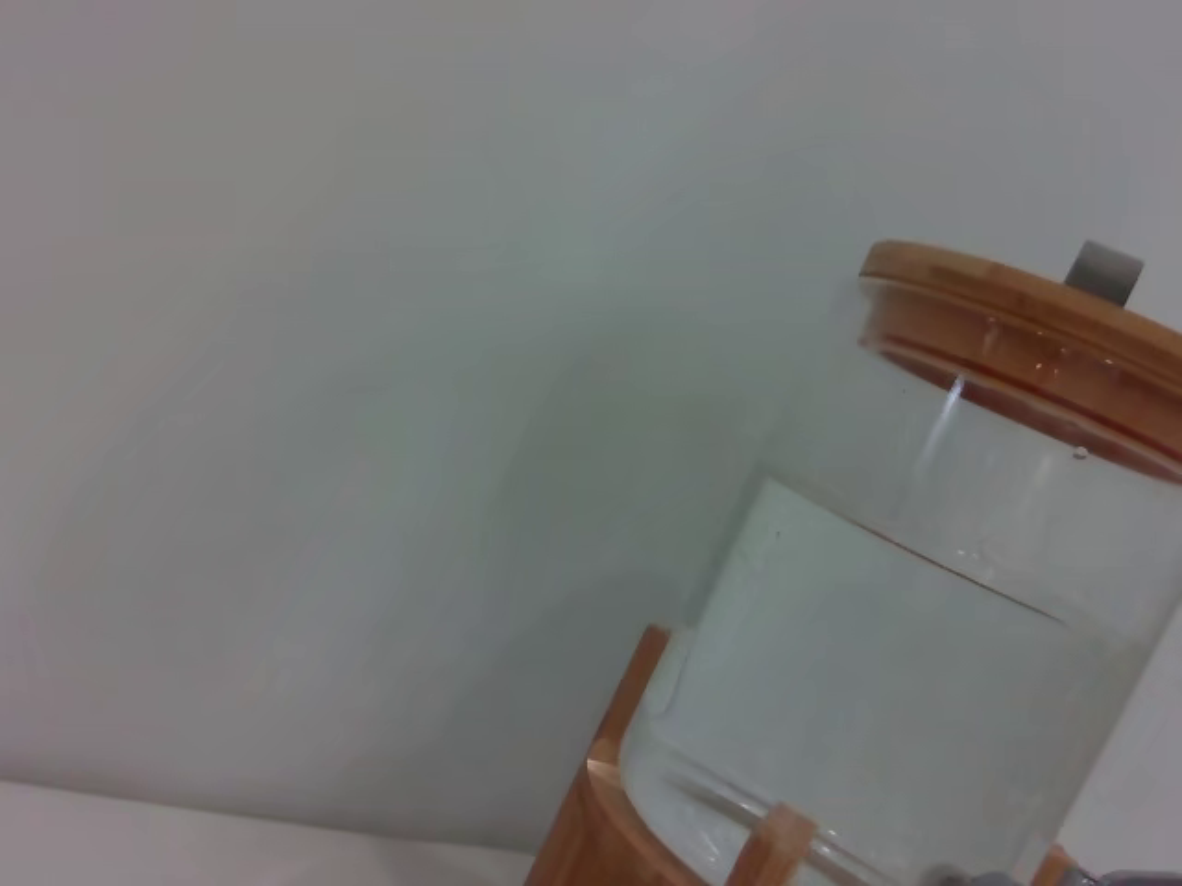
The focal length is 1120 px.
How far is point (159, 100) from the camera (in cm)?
39.0
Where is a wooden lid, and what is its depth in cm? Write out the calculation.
Position in the image: (1035, 342)
Endpoints: (1005, 415), (1059, 283)
Apparent size = sqrt((1059 - 1005)**2 + (415 - 283)**2) = 143 px
True size ~ 4.1 cm
Depth = focal length * true size / apparent size = 1120 * 4.1 / 143 = 32.1 cm
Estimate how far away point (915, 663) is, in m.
0.353
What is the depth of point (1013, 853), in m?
0.365
